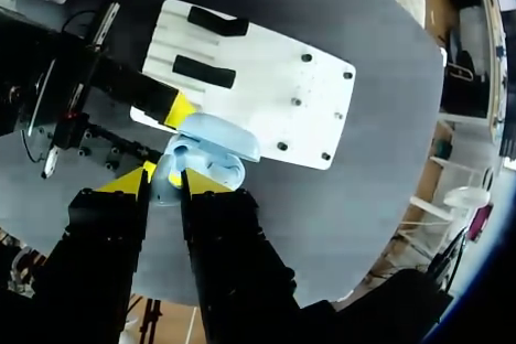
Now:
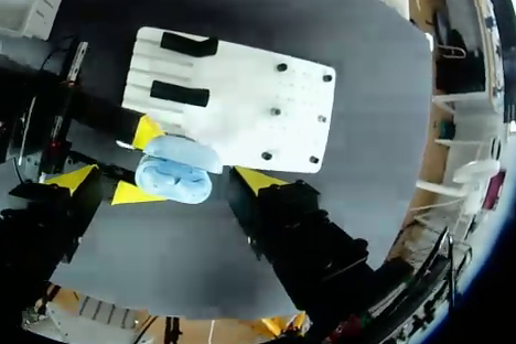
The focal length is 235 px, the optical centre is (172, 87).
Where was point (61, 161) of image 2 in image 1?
[78, 134]
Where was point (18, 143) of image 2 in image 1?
[29, 112]
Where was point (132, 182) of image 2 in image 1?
[157, 163]
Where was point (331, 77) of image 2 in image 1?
[351, 75]
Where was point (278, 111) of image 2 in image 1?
[298, 102]
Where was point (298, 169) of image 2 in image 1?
[309, 163]
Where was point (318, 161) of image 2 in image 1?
[329, 158]
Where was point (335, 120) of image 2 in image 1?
[350, 119]
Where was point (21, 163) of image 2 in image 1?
[31, 134]
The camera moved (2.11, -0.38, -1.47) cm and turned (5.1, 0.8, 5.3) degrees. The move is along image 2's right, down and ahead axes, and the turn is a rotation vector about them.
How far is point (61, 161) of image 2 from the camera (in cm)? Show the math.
In image 1: (78, 134)
Lens distortion: too large to triangulate
Depth by eye ≈ 15.1 cm
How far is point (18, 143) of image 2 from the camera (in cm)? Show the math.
In image 1: (29, 112)
Lens distortion: too large to triangulate
Depth by eye ≈ 14.0 cm
